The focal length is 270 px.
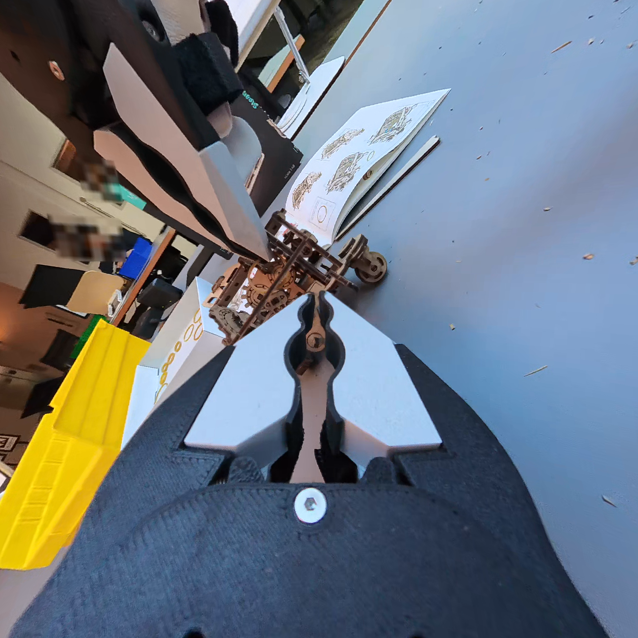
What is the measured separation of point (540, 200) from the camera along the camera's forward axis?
5.07 inches

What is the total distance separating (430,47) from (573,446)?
35.9 centimetres

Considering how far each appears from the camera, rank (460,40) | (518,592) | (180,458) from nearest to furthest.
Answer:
(518,592) → (180,458) → (460,40)

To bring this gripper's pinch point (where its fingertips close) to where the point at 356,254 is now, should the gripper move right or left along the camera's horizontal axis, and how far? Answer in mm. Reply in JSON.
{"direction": "right", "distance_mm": 23}

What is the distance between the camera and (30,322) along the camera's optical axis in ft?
15.06

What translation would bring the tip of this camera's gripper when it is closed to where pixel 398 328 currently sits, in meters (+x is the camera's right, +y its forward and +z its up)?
(0.047, 0.002, -0.020)

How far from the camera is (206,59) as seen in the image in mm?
114

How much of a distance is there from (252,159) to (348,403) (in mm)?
144

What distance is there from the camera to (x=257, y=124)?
345mm

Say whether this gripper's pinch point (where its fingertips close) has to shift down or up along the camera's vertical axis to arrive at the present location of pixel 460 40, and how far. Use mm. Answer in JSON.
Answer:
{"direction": "up", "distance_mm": 228}

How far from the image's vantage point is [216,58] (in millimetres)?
116

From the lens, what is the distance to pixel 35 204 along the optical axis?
3603 millimetres

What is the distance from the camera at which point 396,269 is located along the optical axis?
176mm

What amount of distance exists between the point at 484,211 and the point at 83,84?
0.20 meters

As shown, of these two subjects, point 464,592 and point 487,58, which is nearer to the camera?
point 464,592

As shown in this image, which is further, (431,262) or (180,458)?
(431,262)

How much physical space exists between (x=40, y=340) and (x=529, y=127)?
697.2 cm

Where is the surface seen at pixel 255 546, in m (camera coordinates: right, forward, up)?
(-0.011, 0.045, -0.038)

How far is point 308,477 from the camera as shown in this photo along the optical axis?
156 millimetres

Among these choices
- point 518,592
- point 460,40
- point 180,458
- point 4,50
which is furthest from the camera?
point 460,40

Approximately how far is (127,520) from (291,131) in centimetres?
57.6

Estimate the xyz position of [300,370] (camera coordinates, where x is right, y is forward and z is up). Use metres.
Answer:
(-0.013, 0.192, -0.037)

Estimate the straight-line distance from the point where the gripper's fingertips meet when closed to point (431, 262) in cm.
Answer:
7.0

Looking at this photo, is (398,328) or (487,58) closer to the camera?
(398,328)

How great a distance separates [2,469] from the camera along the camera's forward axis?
2.421 feet

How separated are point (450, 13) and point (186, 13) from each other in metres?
0.29

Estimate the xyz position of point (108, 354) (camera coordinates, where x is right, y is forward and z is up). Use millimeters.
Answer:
(-349, 444, -58)
